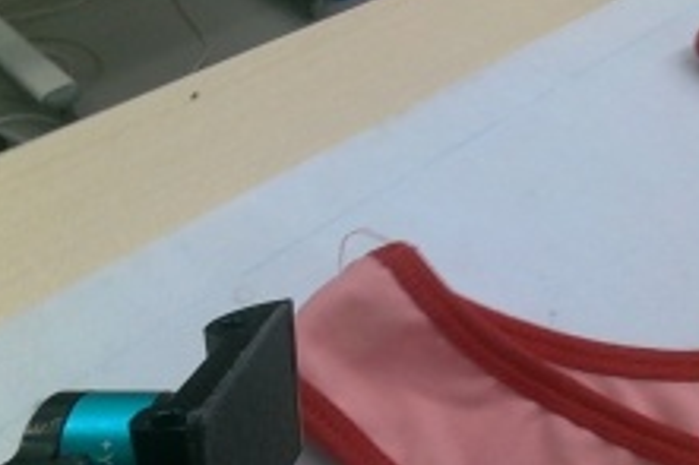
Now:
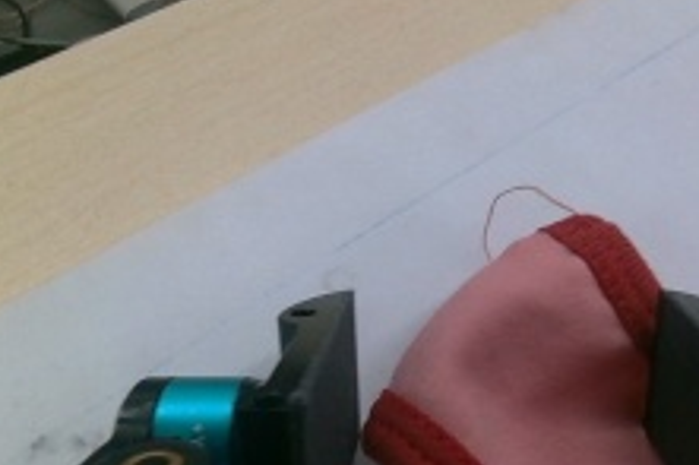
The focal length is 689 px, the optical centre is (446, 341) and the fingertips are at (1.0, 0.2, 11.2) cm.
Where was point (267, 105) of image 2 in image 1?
[190, 180]
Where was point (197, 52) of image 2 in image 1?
[135, 143]
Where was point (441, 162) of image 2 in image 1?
[312, 216]
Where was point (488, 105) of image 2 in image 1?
[346, 177]
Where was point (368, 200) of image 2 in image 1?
[264, 242]
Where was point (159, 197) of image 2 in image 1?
[109, 247]
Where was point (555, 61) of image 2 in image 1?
[394, 146]
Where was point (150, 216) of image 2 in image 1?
[103, 261]
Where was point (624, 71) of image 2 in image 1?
[441, 152]
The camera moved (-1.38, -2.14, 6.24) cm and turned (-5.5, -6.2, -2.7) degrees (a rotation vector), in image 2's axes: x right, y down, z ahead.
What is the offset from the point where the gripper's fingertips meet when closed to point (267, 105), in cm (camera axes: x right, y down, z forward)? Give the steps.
Match in image 1: (190, 180)
Lens distortion: small
Without the rotation = (190, 180) rotated by (5.5, 6.2, 2.7) degrees = (275, 105)
Parallax in x = 275 − 267 = 8 px, too small to triangulate
Estimated depth ≈ 17.2 cm
Right of the camera = (x − centre x) × depth / focal length = (267 − 446) × 17.2 / 689 = -4.5 cm
Down from the camera = (y − centre y) × depth / focal length = (105 − 341) × 17.2 / 689 = -5.9 cm
From the fingertips = (right, down, depth) − fingertips = (-4.5, -5.9, 17.2) − (1.0, 0.2, 11.2) = (-5.5, -6.1, 6.0) cm
If I closed now, would that point be between the fingertips? no
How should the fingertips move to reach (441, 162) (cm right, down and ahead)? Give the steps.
Match in image 1: (312, 216)
Lens distortion: small
Without the rotation = (312, 216) rotated by (5.5, 6.2, 2.7) degrees = (394, 144)
Parallax in x = 394 − 441 = -47 px
Pixels from centre = 394 − 446 = -52 px
Depth = (focal length × move right − pixels from centre × move ahead) / parallax = (689 × (-1.38) − (-52) × 6.24) / (-47) = (-950.82 − (-324.48)) / (-47) = -626.34 / (-47) = 13.3 cm
Right of the camera = (x − centre x) × depth / focal length = (441 − 446) × 13.3 / 689 = -0.1 cm
Down from the camera = (y − centre y) × depth / focal length = (162 − 341) × 13.3 / 689 = -3.5 cm
From the fingertips = (right, down, depth) − fingertips = (-0.1, -3.5, 13.3) − (1.0, 0.2, 11.2) = (-1.1, -3.7, 2.1) cm
If I closed now, would that point be between the fingertips? no
